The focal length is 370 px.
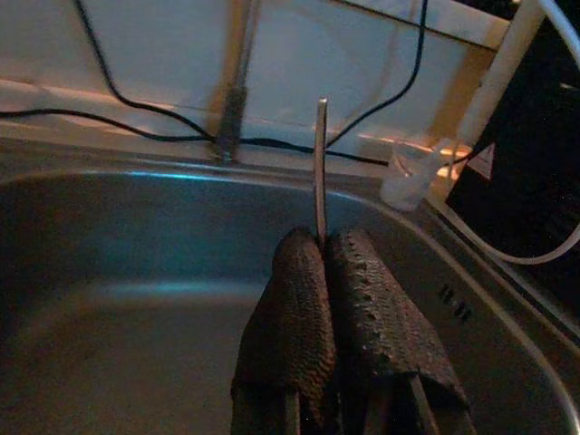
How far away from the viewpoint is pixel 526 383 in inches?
12.08

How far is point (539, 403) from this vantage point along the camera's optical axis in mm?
291

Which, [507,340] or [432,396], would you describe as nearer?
[432,396]

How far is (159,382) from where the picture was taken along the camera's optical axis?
0.382m

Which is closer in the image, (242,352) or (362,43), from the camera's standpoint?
(242,352)

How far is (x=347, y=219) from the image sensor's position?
1.558 feet

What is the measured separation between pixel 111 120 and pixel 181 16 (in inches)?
5.52

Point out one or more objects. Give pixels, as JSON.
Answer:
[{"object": "thin metal utensil", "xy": [321, 167]}]

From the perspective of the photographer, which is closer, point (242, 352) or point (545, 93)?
point (242, 352)

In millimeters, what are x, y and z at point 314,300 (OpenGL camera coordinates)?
(5, -14, -66)

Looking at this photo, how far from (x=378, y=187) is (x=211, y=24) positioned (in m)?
0.288

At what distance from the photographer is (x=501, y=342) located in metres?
0.338

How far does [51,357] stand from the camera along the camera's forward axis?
0.366 m

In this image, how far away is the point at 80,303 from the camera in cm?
41.0

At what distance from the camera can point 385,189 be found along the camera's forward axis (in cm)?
47.4

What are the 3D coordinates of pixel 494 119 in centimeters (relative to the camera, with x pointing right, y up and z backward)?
(24.8, 12.5, -43.8)

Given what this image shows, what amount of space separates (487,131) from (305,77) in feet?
0.778

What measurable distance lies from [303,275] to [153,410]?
1.196ft
